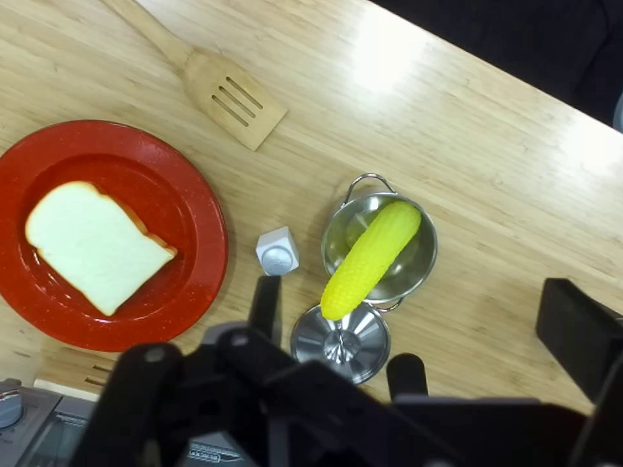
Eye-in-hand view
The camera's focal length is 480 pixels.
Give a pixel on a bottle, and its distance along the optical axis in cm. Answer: No bottle in view, so I can't say.
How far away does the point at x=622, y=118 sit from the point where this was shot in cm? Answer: 103.0 cm
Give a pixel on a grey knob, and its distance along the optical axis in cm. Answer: x=0, y=410, 44.9 cm
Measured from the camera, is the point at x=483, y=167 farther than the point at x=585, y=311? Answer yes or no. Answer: Yes
